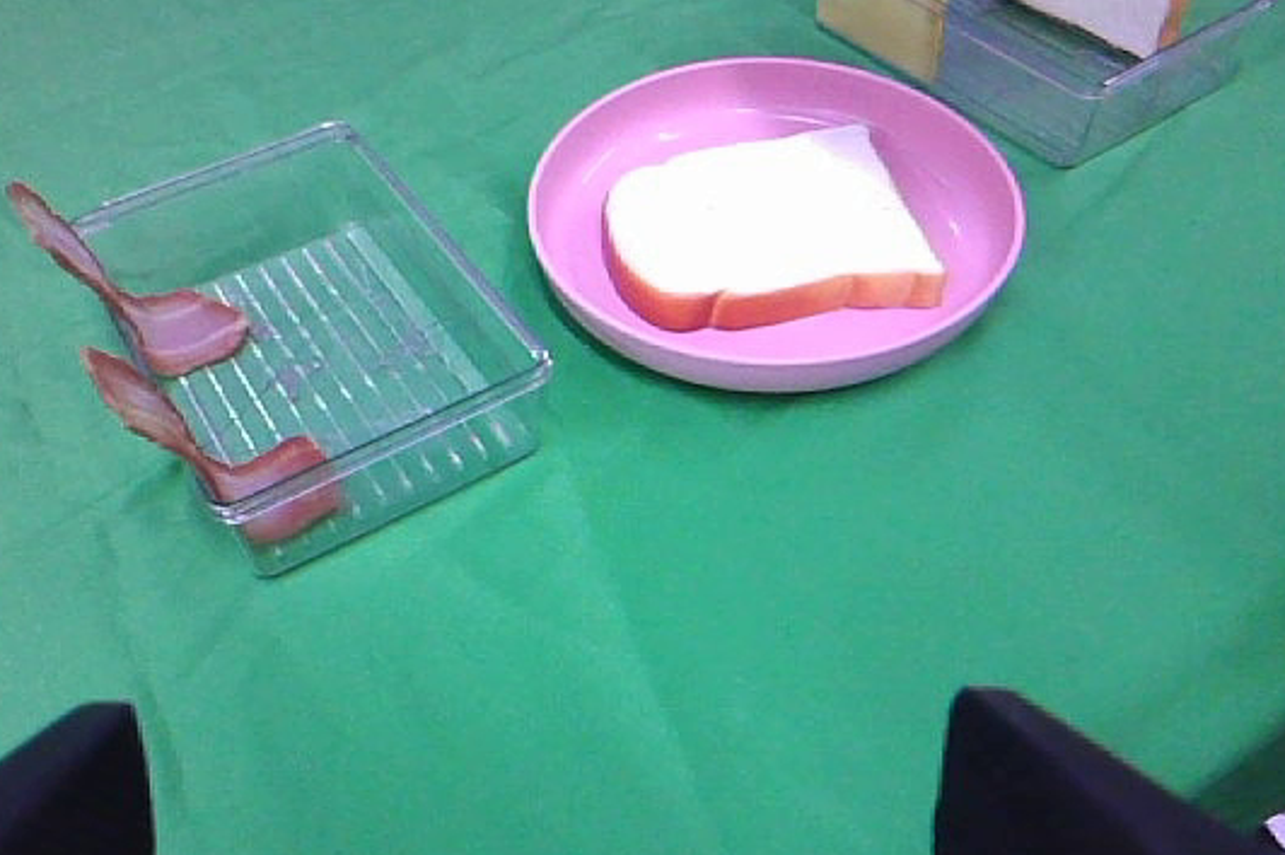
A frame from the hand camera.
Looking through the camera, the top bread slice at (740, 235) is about 19.8 in away.
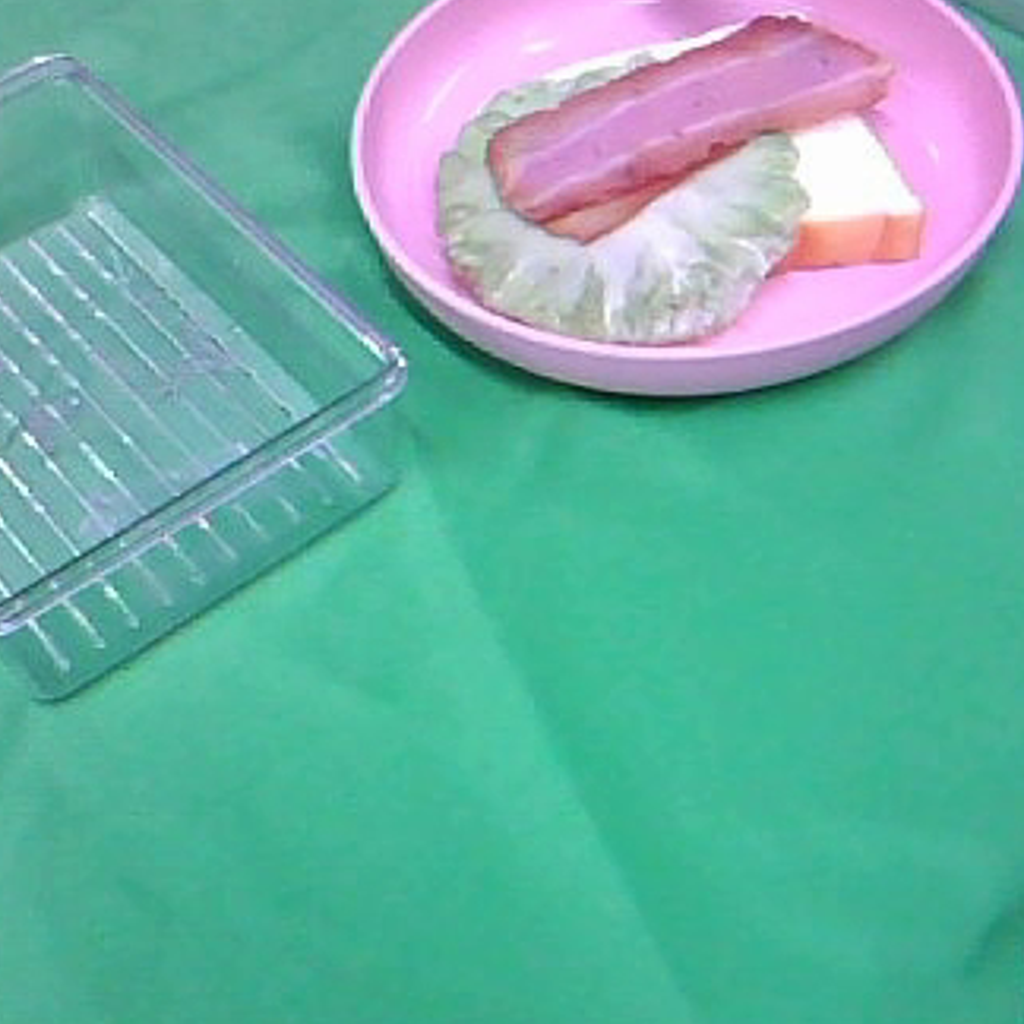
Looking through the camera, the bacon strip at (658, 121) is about 19.3 in away.
